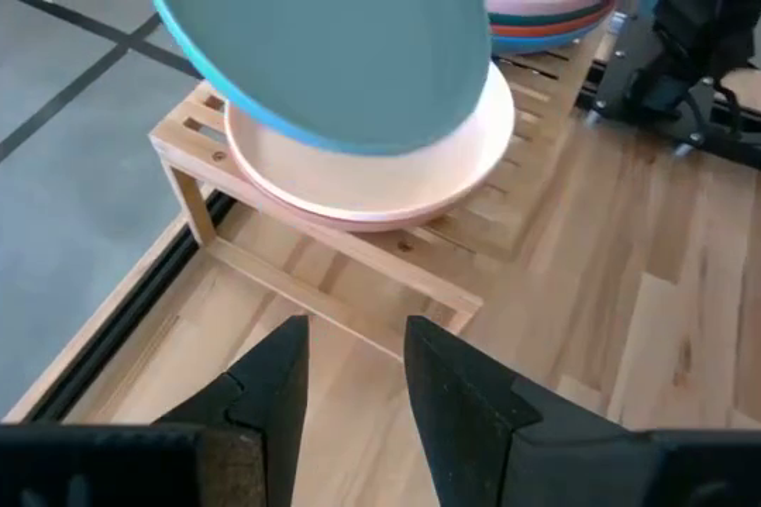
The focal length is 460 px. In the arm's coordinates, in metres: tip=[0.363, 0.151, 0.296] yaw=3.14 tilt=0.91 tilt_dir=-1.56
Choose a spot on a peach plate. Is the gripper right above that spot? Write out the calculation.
Peach plate: pixel (354, 189)
Spot straight below the gripper: (341, 480)
Error right in the image ≈ 0.008 m
Error up in the image ≈ 0.140 m
Image right, in the arm's axes = (cos(yaw), sin(yaw)) = (cos(3.14), sin(3.14)) = (-1.000, 0.002)
Image up, in the arm's axes = (-sin(yaw), cos(yaw)) = (-0.002, -1.000)
Move = error right × image right + error up × image up = 0.008 × (-1.000, 0.002) + 0.140 × (-0.002, -1.000) = (-0.008, -0.140) m
New position = tip + move = (0.363, 0.151) + (-0.008, -0.140) = (0.355, 0.011) m
Distance to move = √((-0.008)² + (-0.140)²) = 0.140 m
Lined up (within 0.02 m)? 0.140 ≥ 0.02, so no
